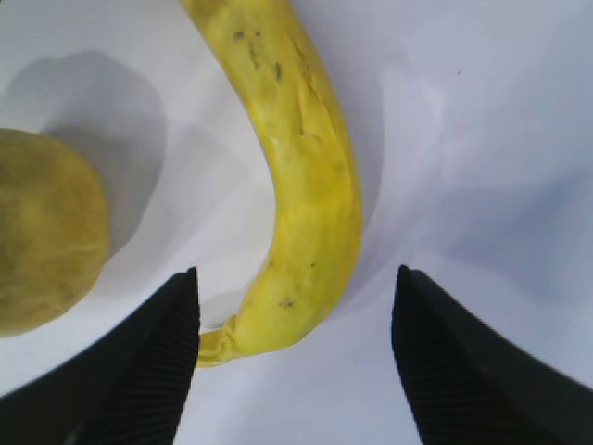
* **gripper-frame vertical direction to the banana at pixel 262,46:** up
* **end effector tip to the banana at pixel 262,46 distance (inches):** 3.3
